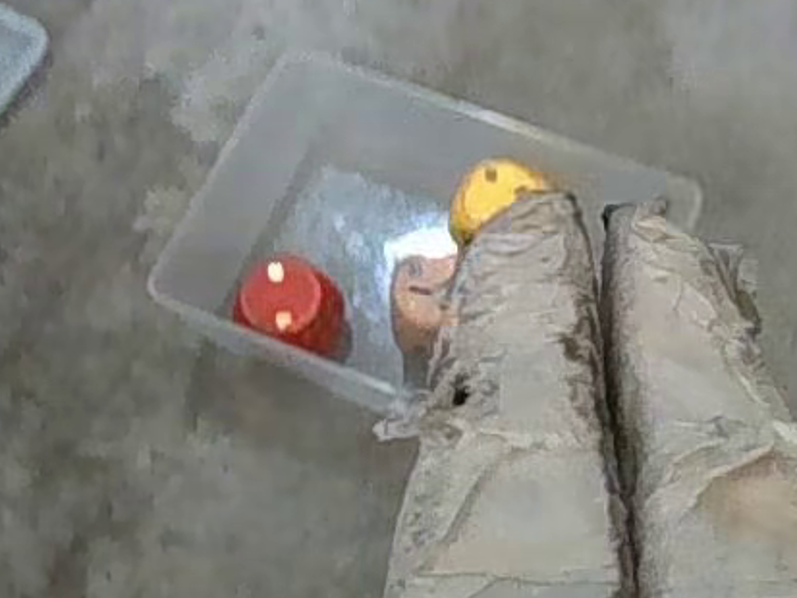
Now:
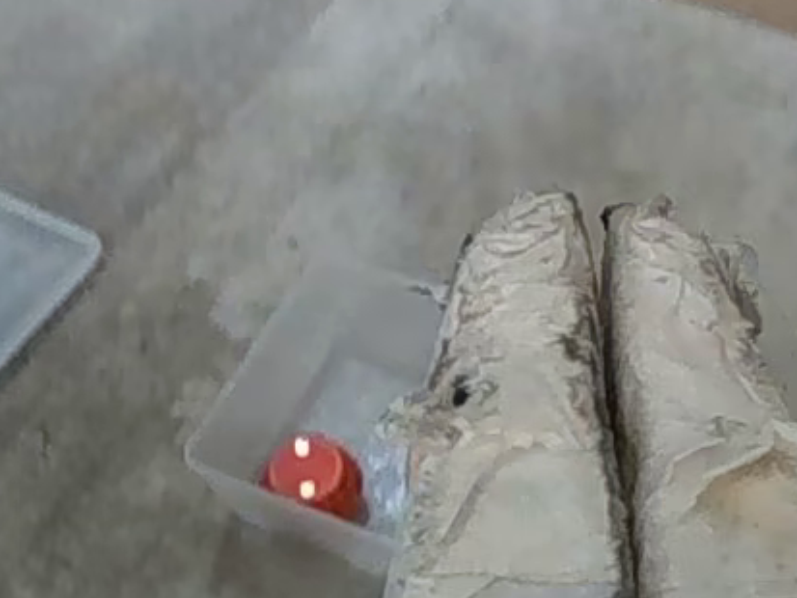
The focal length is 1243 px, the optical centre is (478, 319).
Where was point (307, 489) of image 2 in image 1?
[284, 319]
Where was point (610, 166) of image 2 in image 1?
out of view
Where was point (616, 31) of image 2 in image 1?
out of view
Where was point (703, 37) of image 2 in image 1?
out of view
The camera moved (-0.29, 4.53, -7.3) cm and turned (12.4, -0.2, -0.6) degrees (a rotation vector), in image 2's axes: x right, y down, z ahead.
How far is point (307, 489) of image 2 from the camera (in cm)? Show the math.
Match in image 1: (284, 319)
Lens distortion: small
Without the rotation = (284, 319) rotated by (-12.4, 0.2, 0.6) degrees = (282, 590)
Parallax in y = 590 − 489 = 101 px
Pixels from centre = 590 − 319 = 271 px
Depth = (focal length × move down − pixels from centre × move ahead) ÷ parallax = (1243 × 4.53 − 271 × (-7.3)) ÷ 101 = (5630.79 − (-1978.3)) ÷ 101 = 7609.09 ÷ 101 = 75.3 cm
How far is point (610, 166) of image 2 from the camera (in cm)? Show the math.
Match in image 1: out of view, so can't triangulate
Estimated depth ≈ 95.9 cm
